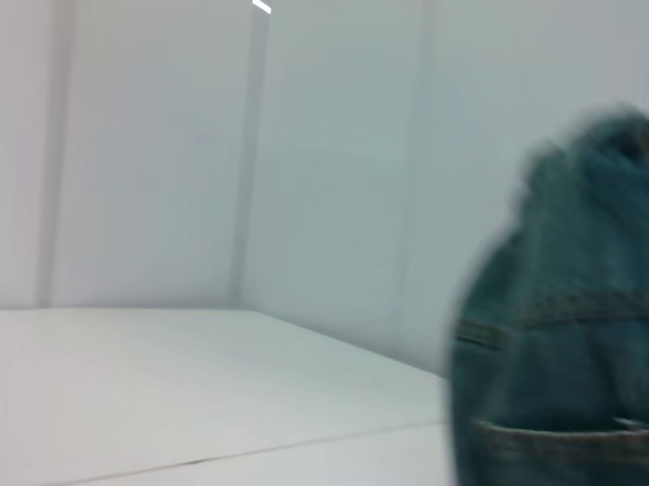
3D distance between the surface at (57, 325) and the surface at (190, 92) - 44 centimetres.
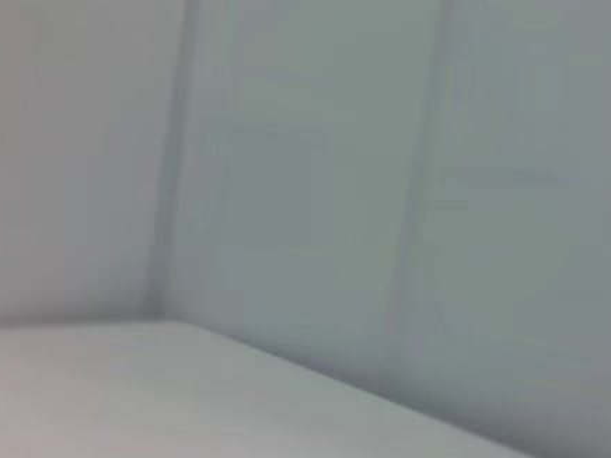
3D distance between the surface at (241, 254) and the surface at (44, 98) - 30 centimetres.
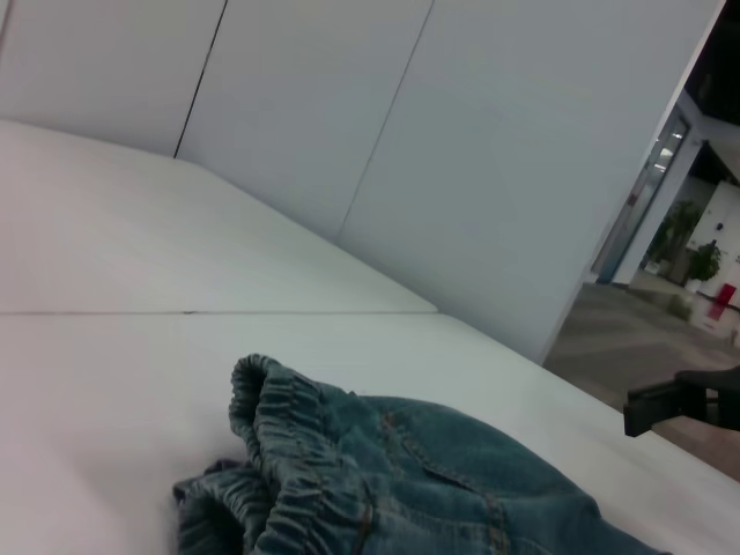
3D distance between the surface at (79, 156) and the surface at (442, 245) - 52 centimetres.
